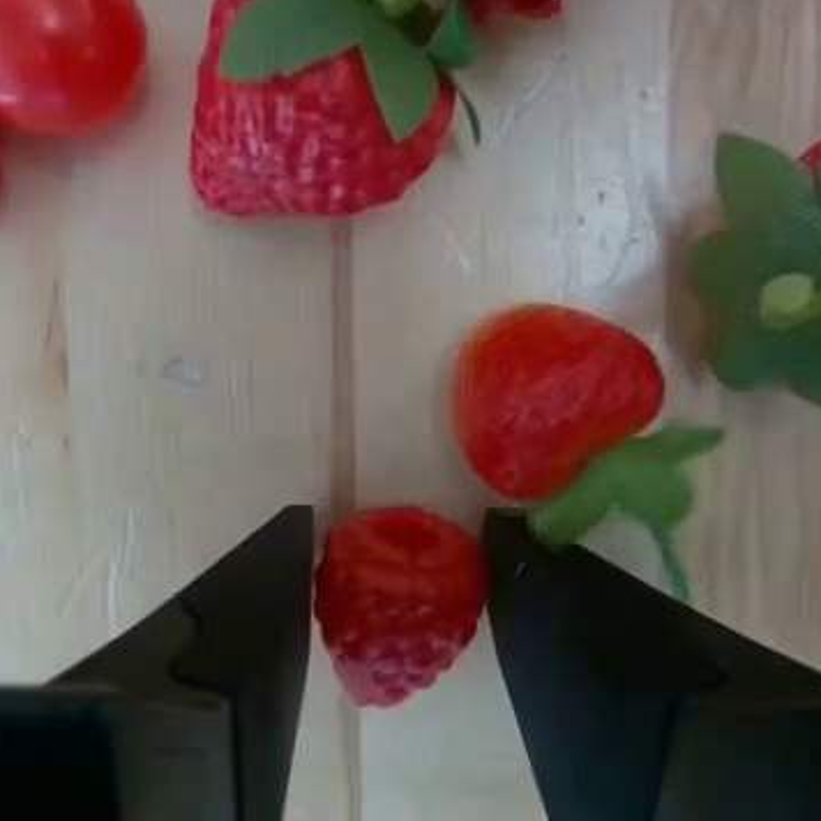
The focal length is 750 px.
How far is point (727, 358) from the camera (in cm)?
9.6
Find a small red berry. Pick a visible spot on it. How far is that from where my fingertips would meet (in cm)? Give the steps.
Where the fingertips would meet: at (403, 536), depth ≈ 10.9 cm
Small red berry: at (397, 596), depth ≈ 9.6 cm
Forward = object depth - fingertip depth = 9.6 - 10.9 = -1.3 cm
Right of the fingertips ≈ -0.2 cm
Down from the fingertips ≈ 0.5 cm
Straight-line distance = sqrt(forward^2 + right^2 + down^2) = sqrt((-1.3)^2 + (-0.2)^2 + 0.5^2) = 1.4 cm
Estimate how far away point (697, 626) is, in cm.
7.0
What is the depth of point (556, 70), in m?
0.101
